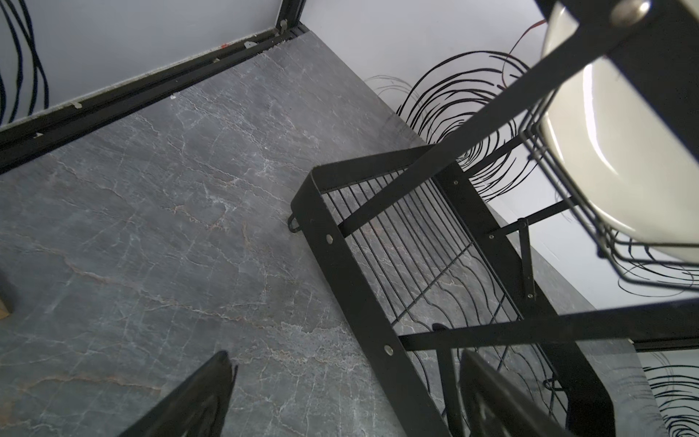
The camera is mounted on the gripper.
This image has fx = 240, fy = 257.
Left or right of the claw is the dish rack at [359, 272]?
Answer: right
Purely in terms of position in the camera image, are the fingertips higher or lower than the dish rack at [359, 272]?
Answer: lower
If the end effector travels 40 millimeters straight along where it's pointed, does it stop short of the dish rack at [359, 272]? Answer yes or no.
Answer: yes
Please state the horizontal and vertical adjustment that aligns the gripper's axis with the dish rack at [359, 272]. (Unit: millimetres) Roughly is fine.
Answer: 11 millimeters right, 33 millimeters down
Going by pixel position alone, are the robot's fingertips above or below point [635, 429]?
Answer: above
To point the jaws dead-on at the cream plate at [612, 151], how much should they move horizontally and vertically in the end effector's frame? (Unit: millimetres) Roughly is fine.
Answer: 154 millimeters right, 59 millimeters up
